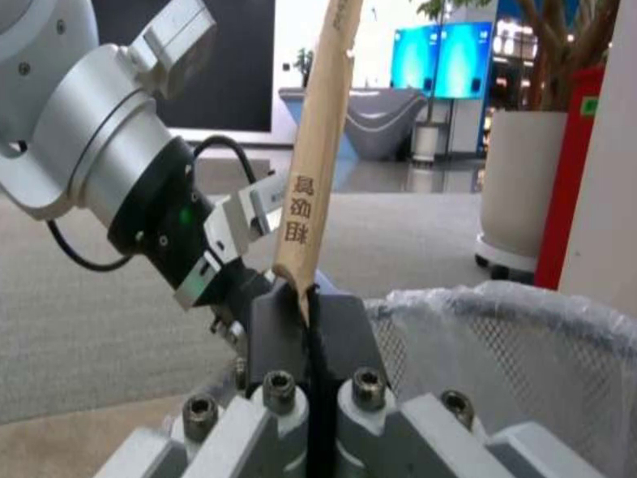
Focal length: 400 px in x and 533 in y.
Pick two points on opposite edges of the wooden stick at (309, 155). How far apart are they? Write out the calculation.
Actual size ≈ 1.4 cm
Edges: (293, 152), (334, 160)
Apparent size = √((334 - 293)² + (160 - 152)²) = 42 px
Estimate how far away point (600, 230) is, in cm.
107.8
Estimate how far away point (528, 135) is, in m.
1.439
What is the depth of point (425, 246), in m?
2.102
